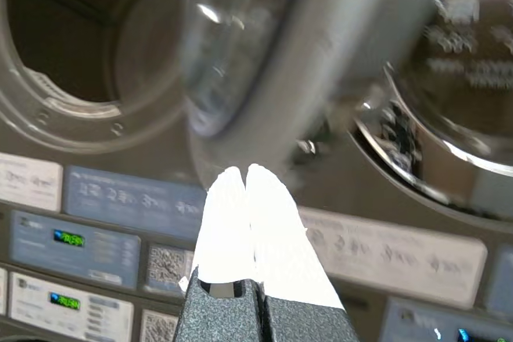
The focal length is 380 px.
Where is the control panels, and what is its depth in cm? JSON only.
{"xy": [73, 245], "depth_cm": 73.4}
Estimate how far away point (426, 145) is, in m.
0.52
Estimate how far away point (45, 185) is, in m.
0.73
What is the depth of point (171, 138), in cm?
66.1
